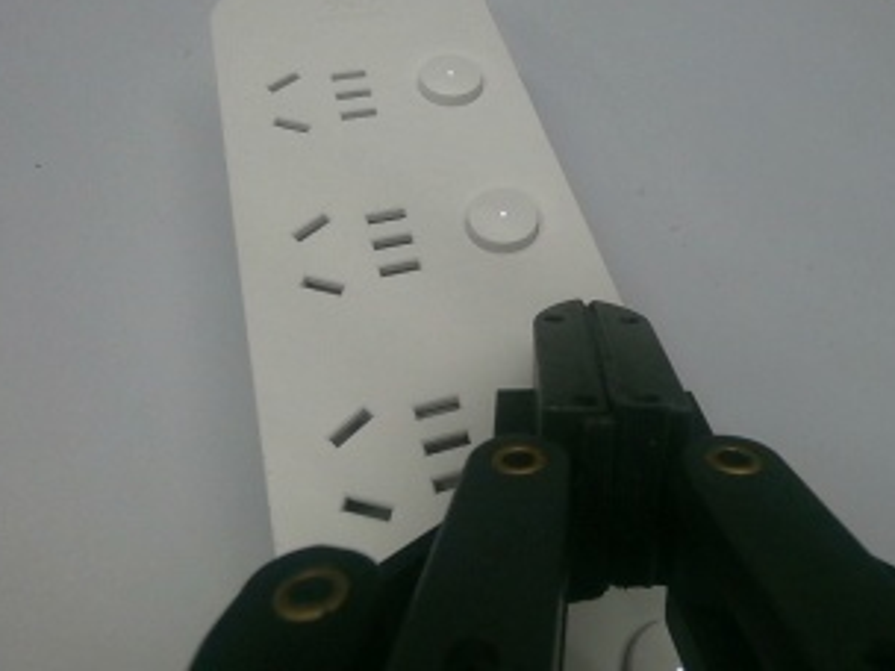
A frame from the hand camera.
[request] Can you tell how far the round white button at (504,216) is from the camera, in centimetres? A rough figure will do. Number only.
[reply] 13
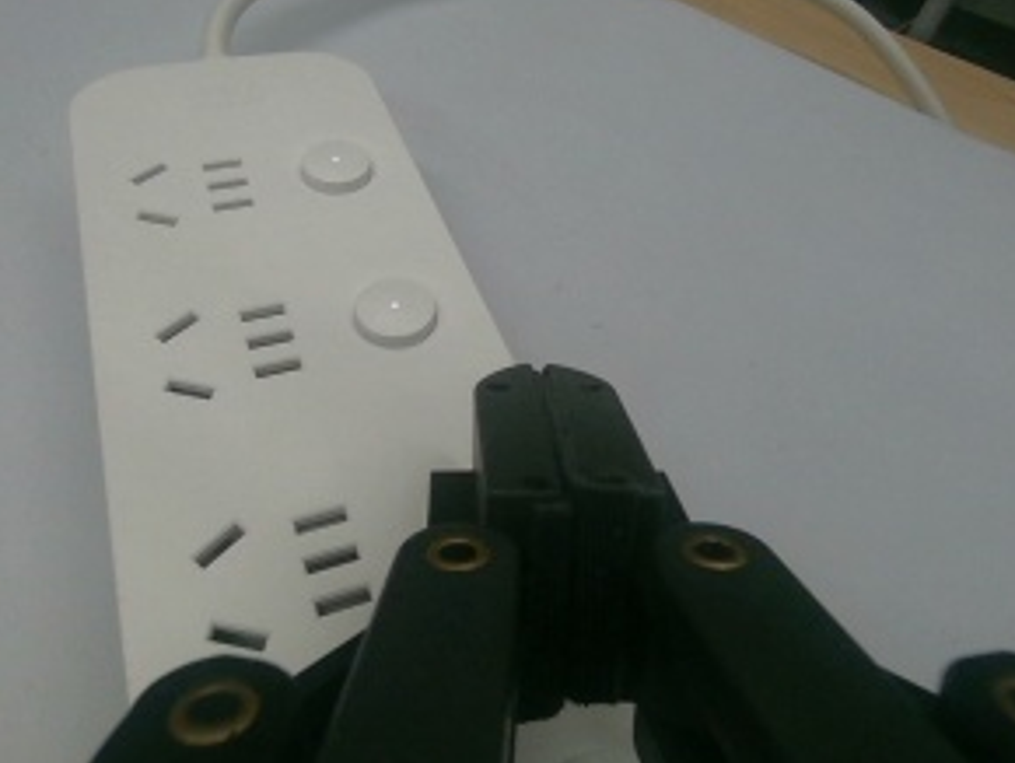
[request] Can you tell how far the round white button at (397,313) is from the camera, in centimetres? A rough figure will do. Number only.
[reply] 13
